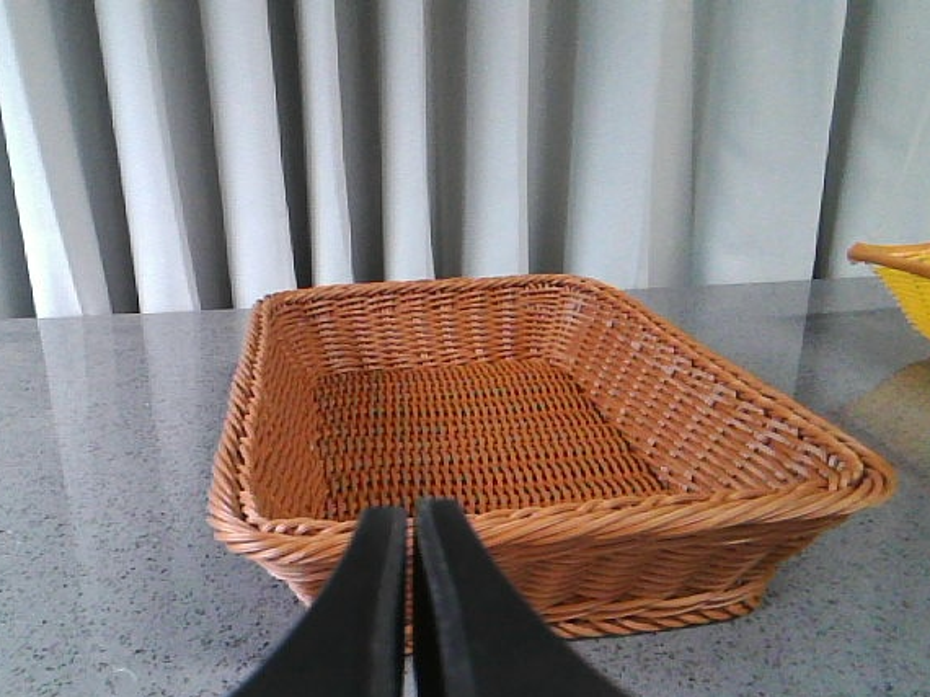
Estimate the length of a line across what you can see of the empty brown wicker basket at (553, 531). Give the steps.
Actual size ≈ 25.1 cm
Edges: (226, 413), (888, 497)
Apparent size = √((888 - 226)² + (497 - 413)²) = 667 px
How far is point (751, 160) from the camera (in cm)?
75.8
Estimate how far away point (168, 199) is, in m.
0.704
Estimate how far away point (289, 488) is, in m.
0.339
